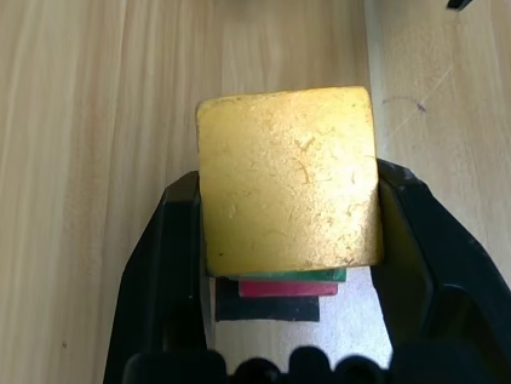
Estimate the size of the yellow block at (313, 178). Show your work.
Real size ≈ 4.2 cm
Opposite edges: (200, 189), (377, 173)
Apparent size = √((377 - 200)² + (189 - 173)²) = 178 px
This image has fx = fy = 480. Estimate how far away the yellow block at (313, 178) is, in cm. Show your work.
Depth = focal length × real size / apparent size = 480 × 4.2 / 178 = 11.3 cm
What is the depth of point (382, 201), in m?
0.112
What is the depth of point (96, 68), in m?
0.268
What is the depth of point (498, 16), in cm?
26.1
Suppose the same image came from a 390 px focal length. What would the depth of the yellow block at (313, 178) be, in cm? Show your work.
Depth = focal length × real size / apparent size = 390 × 4.2 / 178 = 9.2 cm
